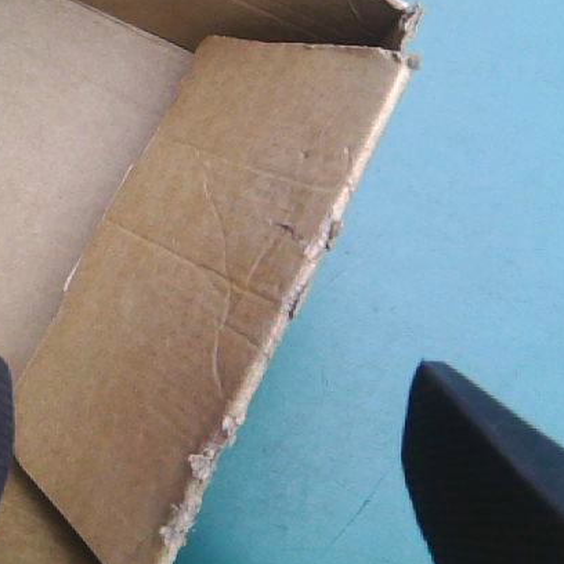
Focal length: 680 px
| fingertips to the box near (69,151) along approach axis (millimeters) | 197 |
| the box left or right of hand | left |
